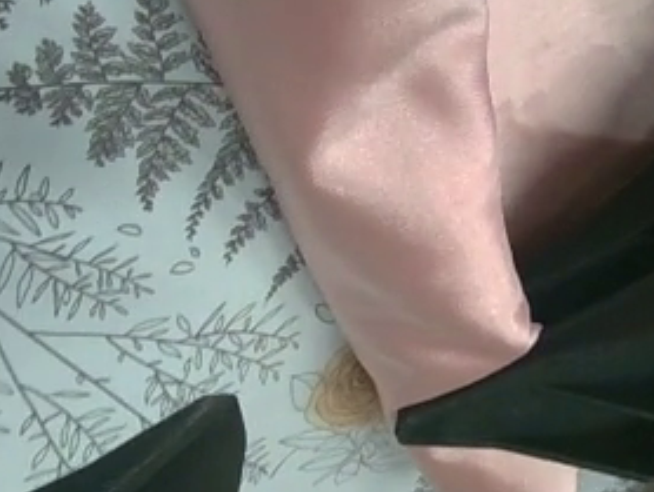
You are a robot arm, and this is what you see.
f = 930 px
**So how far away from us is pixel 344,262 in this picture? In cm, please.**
approx. 20 centimeters

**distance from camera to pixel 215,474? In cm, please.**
approx. 14 centimeters

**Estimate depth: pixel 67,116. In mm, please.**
approx. 166 millimeters

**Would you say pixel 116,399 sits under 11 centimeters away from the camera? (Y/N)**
N

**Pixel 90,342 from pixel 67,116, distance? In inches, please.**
approx. 2 inches

